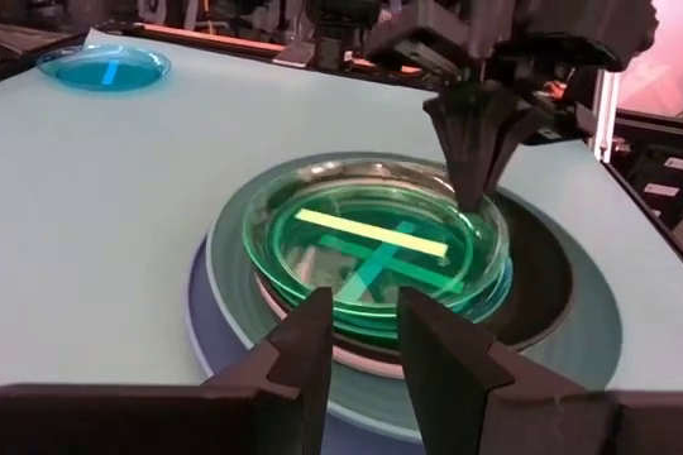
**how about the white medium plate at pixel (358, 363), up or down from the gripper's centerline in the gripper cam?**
down

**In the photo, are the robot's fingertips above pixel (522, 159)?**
no

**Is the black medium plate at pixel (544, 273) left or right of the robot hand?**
right

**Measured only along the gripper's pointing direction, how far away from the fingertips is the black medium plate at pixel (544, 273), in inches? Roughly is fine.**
5 inches

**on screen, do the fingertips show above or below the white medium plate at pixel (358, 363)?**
above

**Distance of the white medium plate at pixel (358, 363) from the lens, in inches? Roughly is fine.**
7 inches

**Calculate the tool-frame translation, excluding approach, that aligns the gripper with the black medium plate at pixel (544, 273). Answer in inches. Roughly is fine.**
right: 5 inches; down: 2 inches

